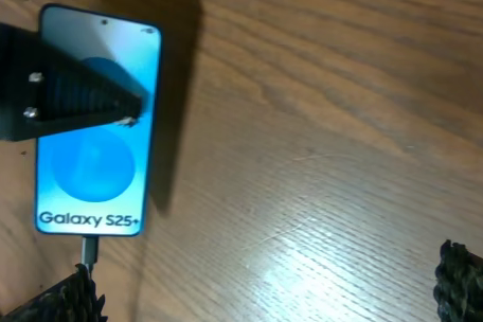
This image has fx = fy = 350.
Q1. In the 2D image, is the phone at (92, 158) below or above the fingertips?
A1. above

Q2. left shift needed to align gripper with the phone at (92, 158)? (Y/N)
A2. Y

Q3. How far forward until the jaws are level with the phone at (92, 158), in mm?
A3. 144 mm

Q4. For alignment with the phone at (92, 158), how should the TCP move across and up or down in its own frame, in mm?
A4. 113 mm left; 22 mm down

